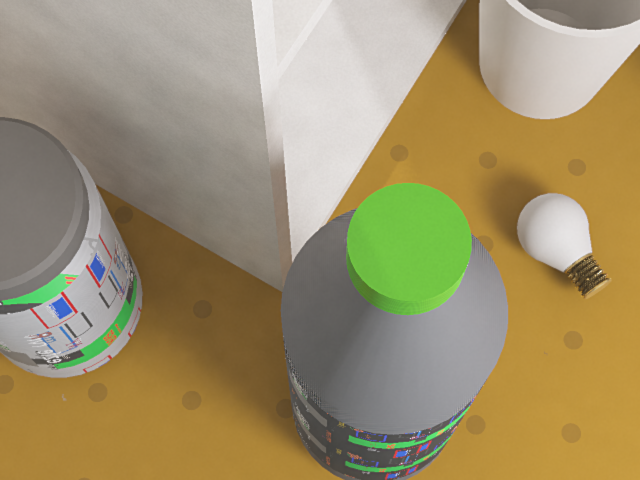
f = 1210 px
How far is the bottle @ (390, 332) from where the picture was taken? Measure in cm. A rough figure will do. 31 centimeters
What's the 3D distance the bulb @ (561, 240) to the bottle @ (390, 332)? Measure in cm. A rough figure will do. 19 centimeters
What's the z-distance of the bulb @ (561, 240) from the camera? Measure in cm. A rough figure will do. 48 centimeters
camera to the surface at (451, 385) distance pls
Measure in cm. A rough figure will do. 34 centimeters
What distance separates the surface at (149, 235) from the camera? Measure in cm. A rough figure will do. 51 centimeters
